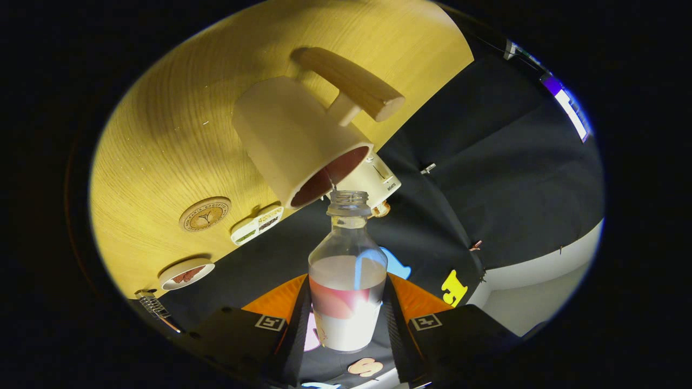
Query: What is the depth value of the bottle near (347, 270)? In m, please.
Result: 0.104 m.
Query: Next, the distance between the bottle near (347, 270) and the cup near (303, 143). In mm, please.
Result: 90 mm.
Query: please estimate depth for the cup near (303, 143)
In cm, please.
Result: 9.0 cm.
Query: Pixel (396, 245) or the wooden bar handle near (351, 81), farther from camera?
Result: Pixel (396, 245).
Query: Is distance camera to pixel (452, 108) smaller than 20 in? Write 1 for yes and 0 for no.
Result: 0
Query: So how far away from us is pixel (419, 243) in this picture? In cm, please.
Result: 94.2 cm.
